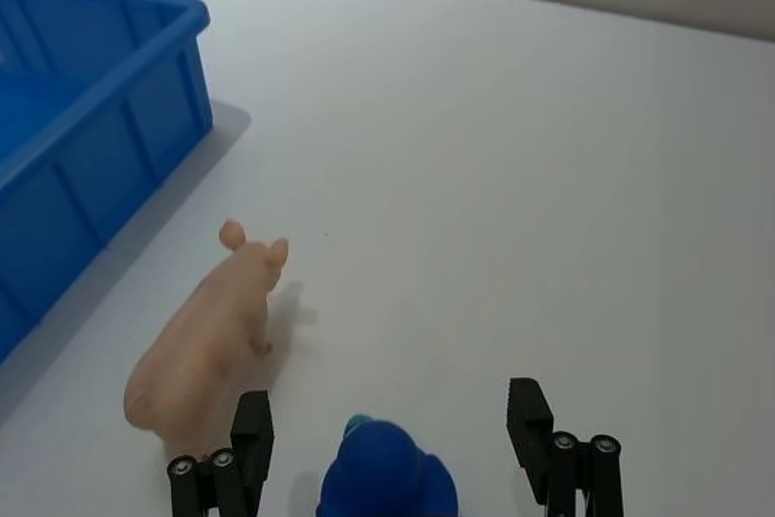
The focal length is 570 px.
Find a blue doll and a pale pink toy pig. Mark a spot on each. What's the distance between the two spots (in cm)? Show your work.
Blue doll: pixel (388, 477), depth ≈ 16.4 cm
Pale pink toy pig: pixel (205, 344), depth ≈ 19.1 cm
Offset across the image ≈ 7.0 cm
Depth offset = 19.1 - 16.4 = 2.7 cm
Straight-line distance = √(offset across the image² + depth offset²) = √(7.0² + 2.7²) = 7.5 cm
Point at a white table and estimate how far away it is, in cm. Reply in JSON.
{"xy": [563, 200], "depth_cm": 30.8}
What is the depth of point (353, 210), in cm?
30.1
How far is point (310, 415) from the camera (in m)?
0.228
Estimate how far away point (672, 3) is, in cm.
41.8
